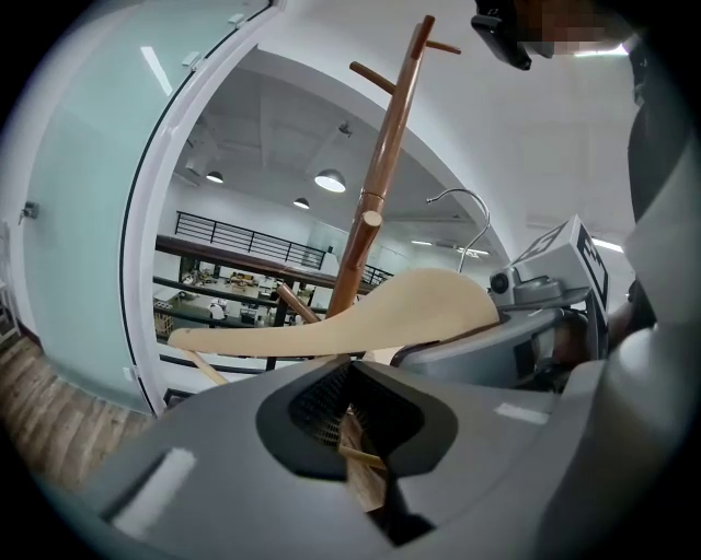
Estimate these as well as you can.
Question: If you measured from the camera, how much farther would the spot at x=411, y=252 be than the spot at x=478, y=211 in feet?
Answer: roughly 19.5 ft

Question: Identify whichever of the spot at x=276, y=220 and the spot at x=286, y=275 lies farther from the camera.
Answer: the spot at x=276, y=220

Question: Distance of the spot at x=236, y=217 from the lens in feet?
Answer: roughly 17.4 ft

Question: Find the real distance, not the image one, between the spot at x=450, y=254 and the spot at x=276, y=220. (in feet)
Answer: roughly 25.0 ft

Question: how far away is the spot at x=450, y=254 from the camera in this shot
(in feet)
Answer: roughly 22.5 ft

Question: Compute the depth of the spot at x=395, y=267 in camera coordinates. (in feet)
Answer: roughly 25.6 ft

